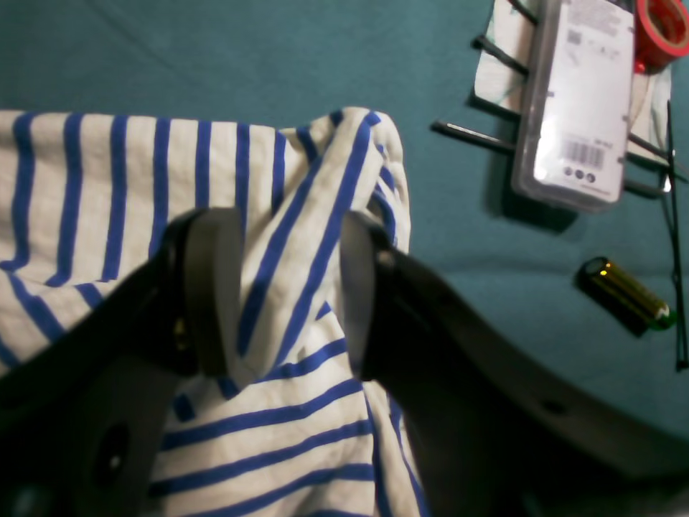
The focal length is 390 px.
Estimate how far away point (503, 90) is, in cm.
21.1
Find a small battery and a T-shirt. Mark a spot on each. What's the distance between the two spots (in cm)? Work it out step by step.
Small battery: pixel (620, 294), depth ≈ 20.1 cm
T-shirt: pixel (287, 273), depth ≈ 14.0 cm
Difference in the image plane ≈ 17.2 cm
Depth difference = 20.1 - 14.0 = 6.1 cm
Straight-line distance = sqrt(difference in the image plane^2 + depth difference^2) = sqrt(17.2^2 + 6.1^2) = 18.2 cm
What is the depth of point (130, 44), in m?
0.18
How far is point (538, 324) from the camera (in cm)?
20.2
